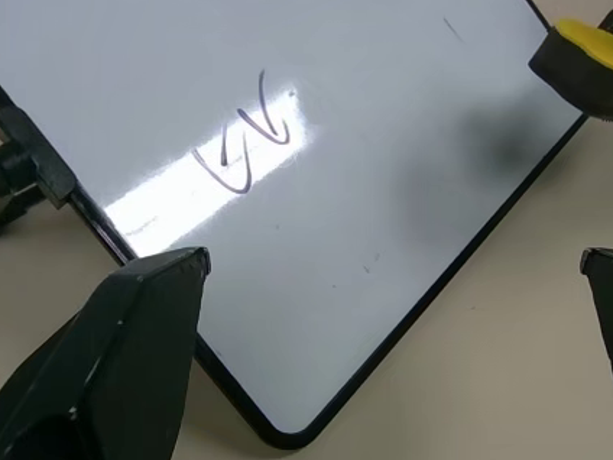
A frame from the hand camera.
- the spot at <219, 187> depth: 20.7 centimetres.
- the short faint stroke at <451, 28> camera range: 29.3 centimetres.
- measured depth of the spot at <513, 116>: 29.5 centimetres.
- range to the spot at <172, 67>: 21.2 centimetres.
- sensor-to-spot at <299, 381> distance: 19.9 centimetres.
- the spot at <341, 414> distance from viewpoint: 21.2 centimetres.
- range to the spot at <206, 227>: 20.1 centimetres.
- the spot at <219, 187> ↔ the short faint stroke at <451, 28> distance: 16.6 centimetres.
